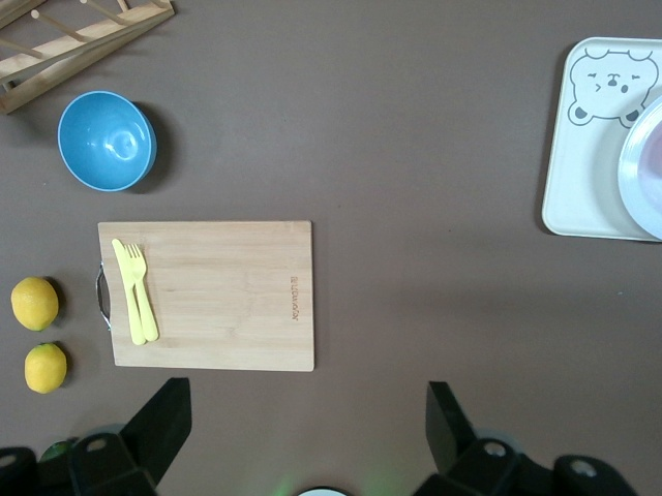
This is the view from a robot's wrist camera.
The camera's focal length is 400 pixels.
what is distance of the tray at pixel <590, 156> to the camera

It's 0.56 m away.

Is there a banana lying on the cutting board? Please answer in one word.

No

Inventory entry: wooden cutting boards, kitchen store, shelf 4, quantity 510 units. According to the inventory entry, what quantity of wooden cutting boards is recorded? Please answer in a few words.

510 units

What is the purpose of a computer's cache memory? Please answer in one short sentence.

Cache memory stores frequently used data so that the processor can access it quickly.

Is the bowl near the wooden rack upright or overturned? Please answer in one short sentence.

The bowl is upright.

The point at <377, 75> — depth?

Roughly 0.56 m.

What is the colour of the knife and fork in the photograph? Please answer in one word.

Yellow

